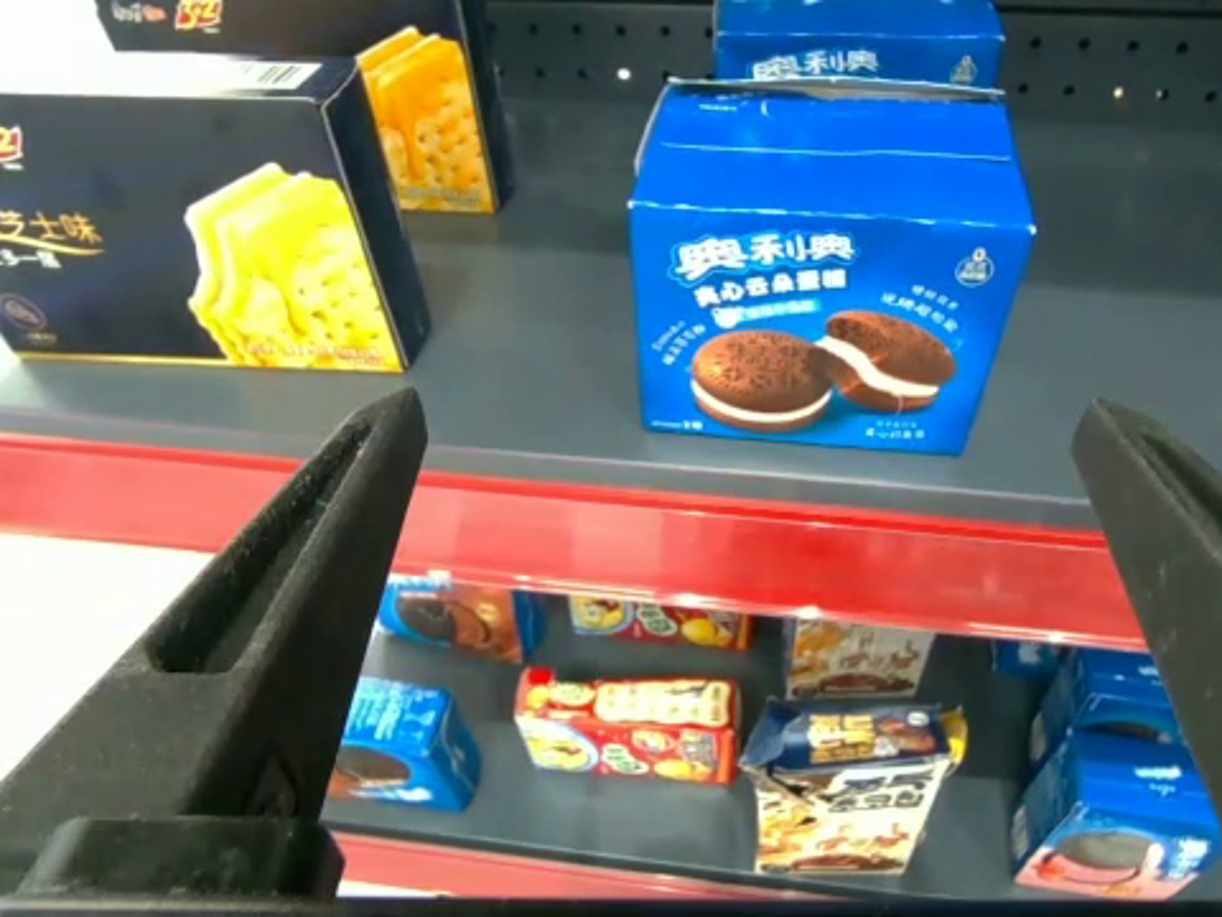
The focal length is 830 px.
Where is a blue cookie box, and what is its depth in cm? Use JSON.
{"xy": [782, 39], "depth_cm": 26.2}
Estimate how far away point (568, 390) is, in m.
0.29
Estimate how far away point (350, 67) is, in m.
0.24
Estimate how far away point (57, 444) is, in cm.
27.2
